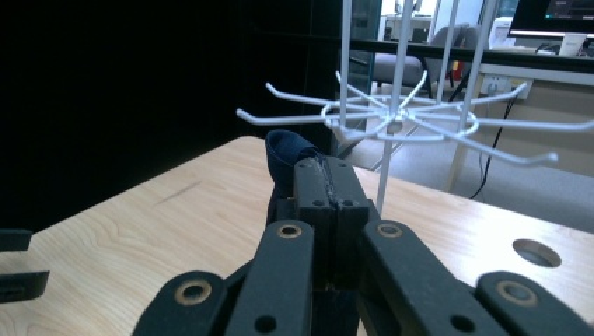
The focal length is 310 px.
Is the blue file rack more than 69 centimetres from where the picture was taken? I don't see any blue file rack in this image.
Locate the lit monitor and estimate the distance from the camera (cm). (554, 17), 138.2 centimetres
